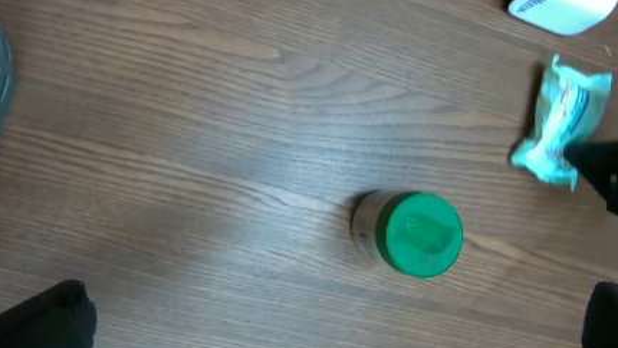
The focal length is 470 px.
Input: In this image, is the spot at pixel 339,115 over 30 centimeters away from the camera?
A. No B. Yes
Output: B
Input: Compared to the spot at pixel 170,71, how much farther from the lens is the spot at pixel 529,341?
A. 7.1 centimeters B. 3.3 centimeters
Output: A
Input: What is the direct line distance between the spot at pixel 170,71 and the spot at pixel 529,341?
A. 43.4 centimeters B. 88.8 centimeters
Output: A
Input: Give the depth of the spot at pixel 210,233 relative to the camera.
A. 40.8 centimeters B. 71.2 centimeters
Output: A
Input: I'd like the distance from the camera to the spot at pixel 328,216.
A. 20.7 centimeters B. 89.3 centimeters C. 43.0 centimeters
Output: C
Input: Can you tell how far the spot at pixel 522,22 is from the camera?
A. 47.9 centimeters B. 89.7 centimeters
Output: A
